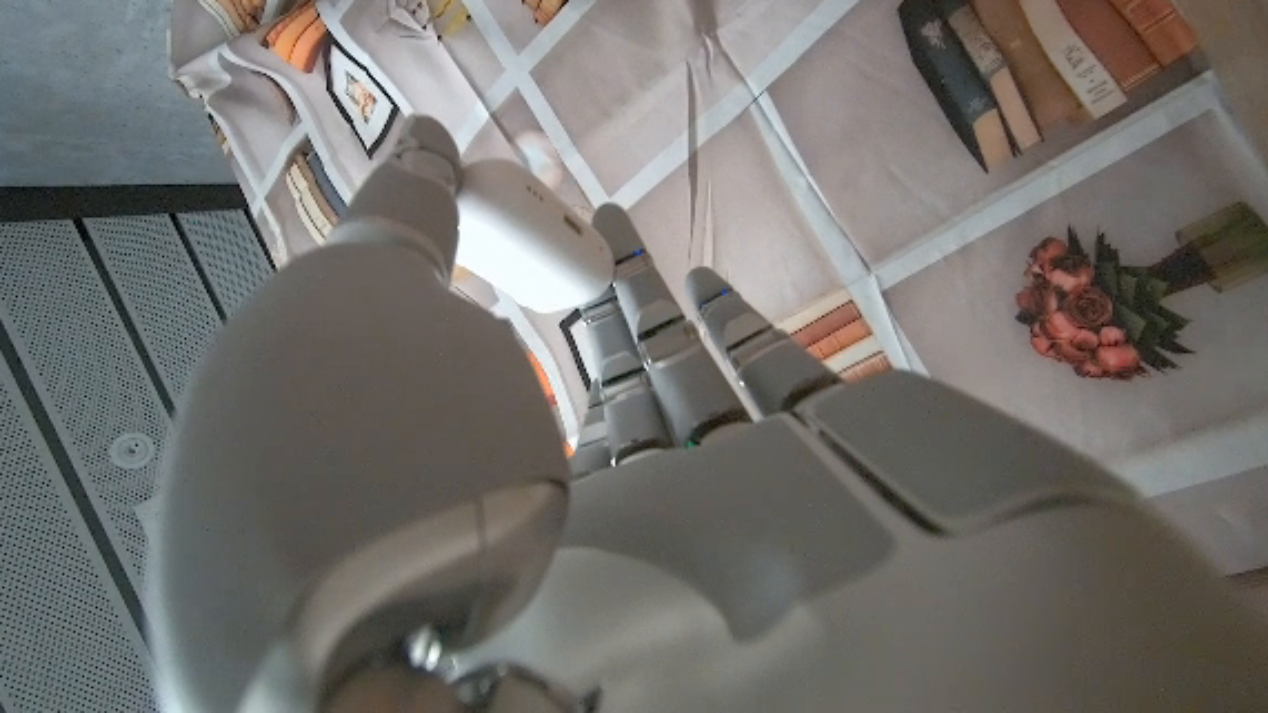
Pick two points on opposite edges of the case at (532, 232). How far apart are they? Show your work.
True size ≈ 2.9 cm
Opposite edges: (495, 288), (556, 198)
Apparent size = √((556 - 495)² + (288 - 198)²) = 109 px
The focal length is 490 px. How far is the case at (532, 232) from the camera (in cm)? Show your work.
Depth = focal length × true size / apparent size = 490 × 2.9 / 109 = 13.0 cm
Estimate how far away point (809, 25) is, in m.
0.359
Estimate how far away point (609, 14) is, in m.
0.426
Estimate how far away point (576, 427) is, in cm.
52.6
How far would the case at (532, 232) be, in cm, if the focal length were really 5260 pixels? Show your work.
Depth = focal length × true size / apparent size = 5260 × 2.9 / 109 = 139.9 cm
